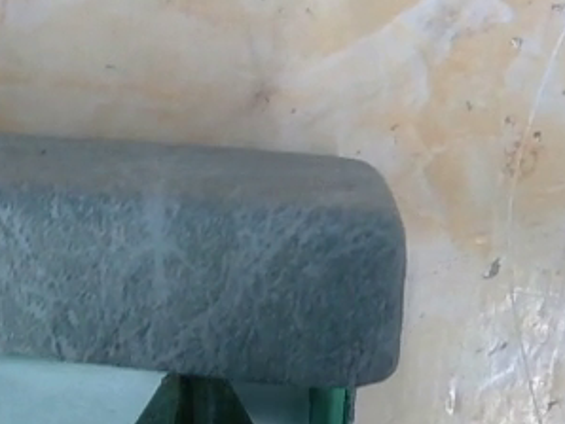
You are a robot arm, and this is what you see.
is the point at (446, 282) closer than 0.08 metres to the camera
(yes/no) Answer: no
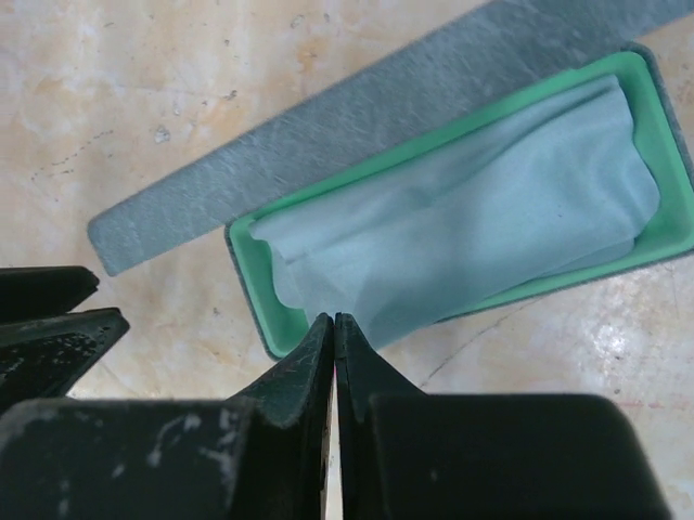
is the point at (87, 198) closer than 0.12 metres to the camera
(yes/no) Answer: no
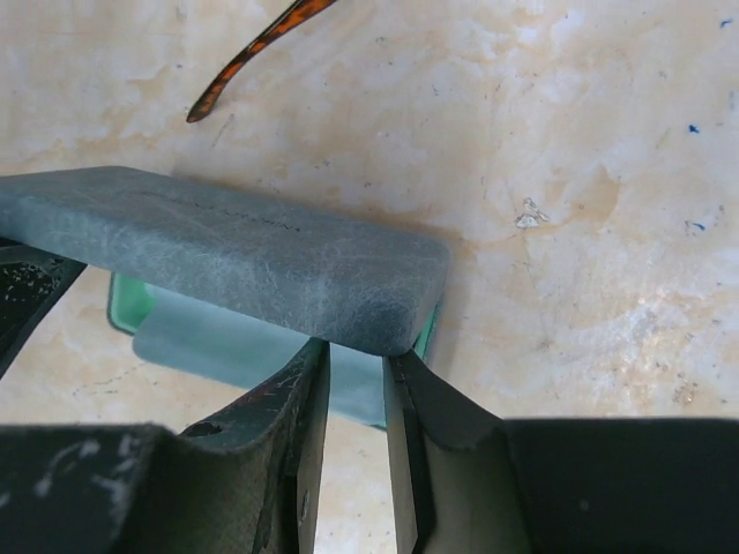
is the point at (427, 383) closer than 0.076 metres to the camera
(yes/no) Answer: no
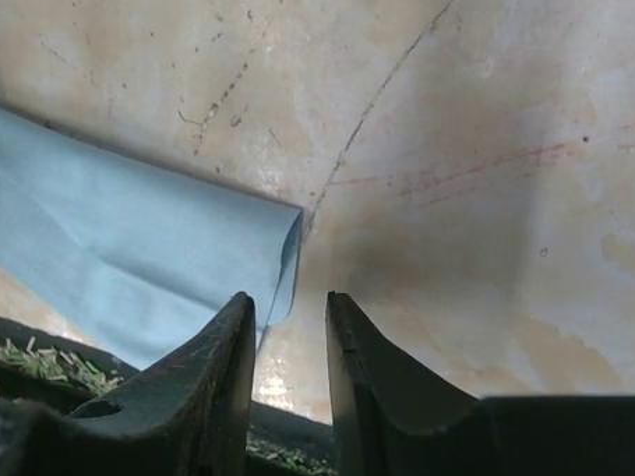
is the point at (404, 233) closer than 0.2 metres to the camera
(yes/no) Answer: yes
